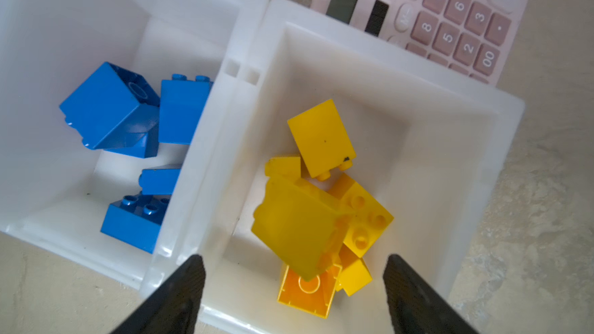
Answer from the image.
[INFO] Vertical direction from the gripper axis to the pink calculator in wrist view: up
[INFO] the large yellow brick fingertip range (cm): 2.0
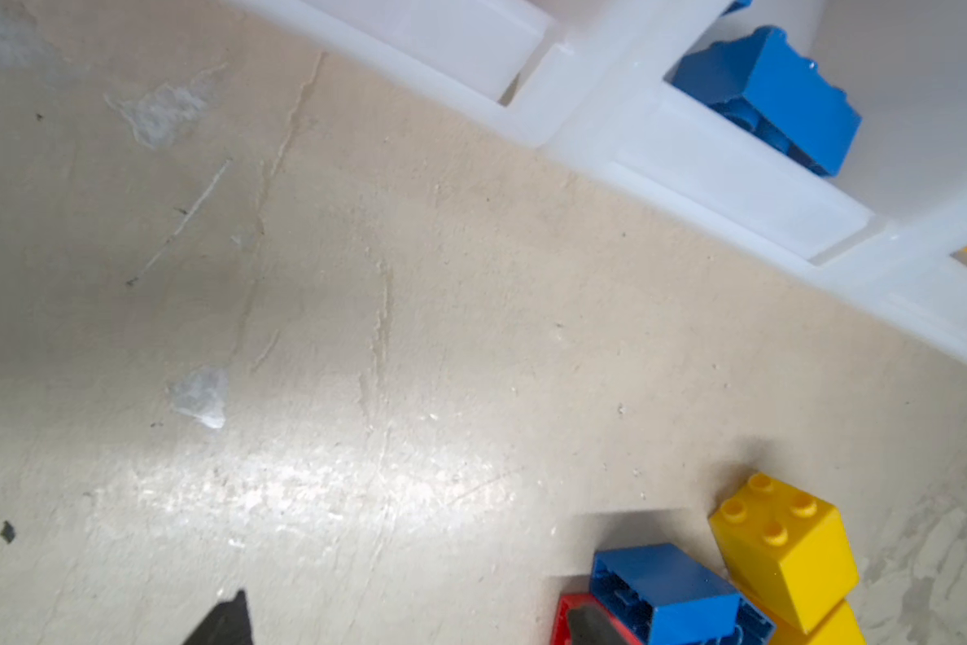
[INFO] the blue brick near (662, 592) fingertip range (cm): 13.6
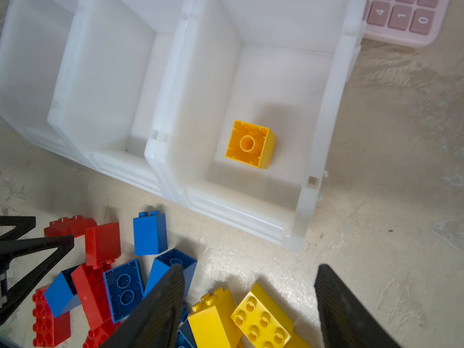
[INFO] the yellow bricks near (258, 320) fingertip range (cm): 12.6
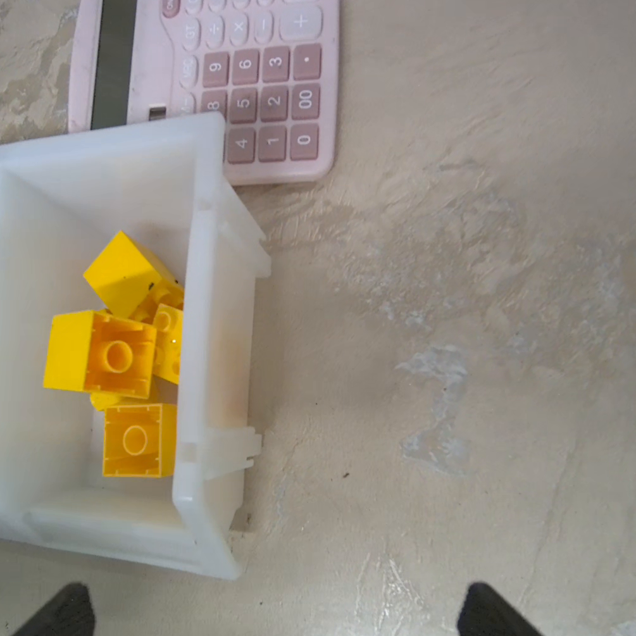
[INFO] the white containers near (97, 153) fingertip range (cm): 17.9
